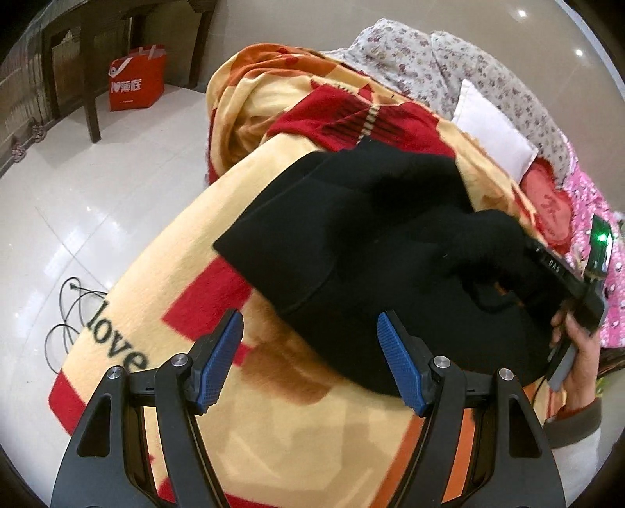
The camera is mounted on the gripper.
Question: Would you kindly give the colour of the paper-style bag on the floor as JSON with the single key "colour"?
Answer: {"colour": "red"}

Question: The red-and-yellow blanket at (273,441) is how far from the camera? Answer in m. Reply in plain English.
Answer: From the viewpoint of this photo, the red-and-yellow blanket at (273,441) is 0.109 m away.

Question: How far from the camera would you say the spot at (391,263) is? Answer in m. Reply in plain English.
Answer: From the lens, the spot at (391,263) is about 0.165 m away.

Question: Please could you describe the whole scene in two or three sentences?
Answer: A black garment lies on a patterned blanket spread over a bed, with several pillows or cushions at the far side. Two gripper fingers with blue pads are at the bottom of the view, and a person's hand on the right holds another device near the garment. Beside the bed, a bag and a dark cable lie on a shiny tiled floor near some wooden furniture.

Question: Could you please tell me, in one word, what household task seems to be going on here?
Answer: Folding

